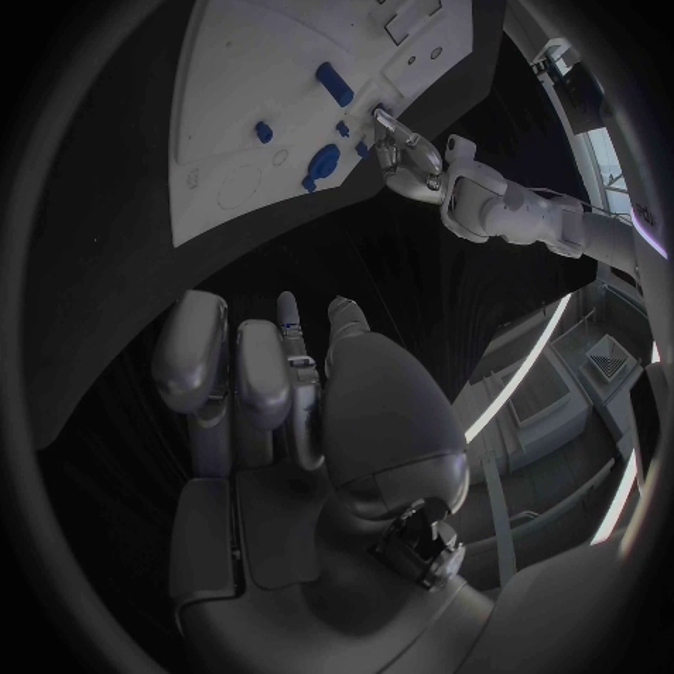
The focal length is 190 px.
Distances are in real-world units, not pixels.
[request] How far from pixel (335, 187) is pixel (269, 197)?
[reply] About 22.0 centimetres apart.
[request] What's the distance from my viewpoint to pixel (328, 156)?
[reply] Approximately 25.2 centimetres.
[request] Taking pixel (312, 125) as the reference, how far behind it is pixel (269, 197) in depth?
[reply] Pixel (269, 197) sits 7.8 centimetres further back.
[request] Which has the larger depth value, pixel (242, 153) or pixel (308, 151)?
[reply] I think pixel (308, 151).
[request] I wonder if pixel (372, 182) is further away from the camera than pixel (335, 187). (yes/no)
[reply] Yes
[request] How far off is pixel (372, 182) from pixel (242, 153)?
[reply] It comes to 54.0 centimetres.
